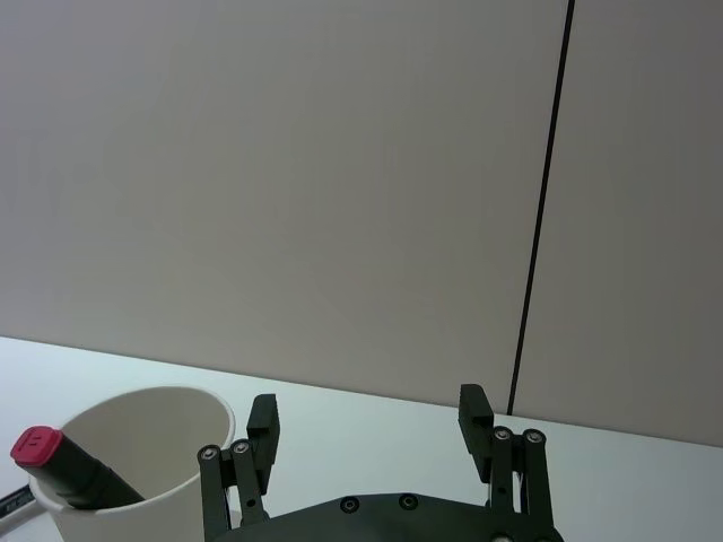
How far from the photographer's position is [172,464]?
0.874ft

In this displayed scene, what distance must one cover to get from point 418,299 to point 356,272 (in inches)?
2.41

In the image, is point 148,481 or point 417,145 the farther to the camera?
point 417,145

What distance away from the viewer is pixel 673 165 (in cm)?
31.3

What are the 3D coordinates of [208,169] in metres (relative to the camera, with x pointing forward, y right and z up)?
(0.407, -0.138, 0.093)

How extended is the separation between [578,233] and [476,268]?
3.29 inches

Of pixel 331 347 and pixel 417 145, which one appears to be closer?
pixel 417 145

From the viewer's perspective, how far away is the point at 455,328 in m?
0.40

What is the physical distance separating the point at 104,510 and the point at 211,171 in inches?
11.68

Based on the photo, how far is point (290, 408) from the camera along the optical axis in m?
0.42

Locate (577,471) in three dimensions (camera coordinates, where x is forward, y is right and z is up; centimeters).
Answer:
(35.5, 17.6, -16.1)

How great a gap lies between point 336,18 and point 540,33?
0.486 feet

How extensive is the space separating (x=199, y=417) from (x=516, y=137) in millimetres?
290

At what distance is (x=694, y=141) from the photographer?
0.998 feet

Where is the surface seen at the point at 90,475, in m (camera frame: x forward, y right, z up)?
(0.185, -0.113, -0.086)

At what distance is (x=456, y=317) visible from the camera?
0.40m

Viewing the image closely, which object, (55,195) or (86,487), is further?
(55,195)

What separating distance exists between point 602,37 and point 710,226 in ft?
0.51

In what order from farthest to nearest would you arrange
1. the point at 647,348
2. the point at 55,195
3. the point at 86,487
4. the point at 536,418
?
1. the point at 55,195
2. the point at 536,418
3. the point at 647,348
4. the point at 86,487

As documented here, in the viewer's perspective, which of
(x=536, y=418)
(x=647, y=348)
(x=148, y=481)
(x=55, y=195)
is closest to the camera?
(x=148, y=481)

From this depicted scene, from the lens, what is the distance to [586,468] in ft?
1.18

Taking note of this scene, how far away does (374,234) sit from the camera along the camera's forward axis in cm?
38.9

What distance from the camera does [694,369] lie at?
0.36 m
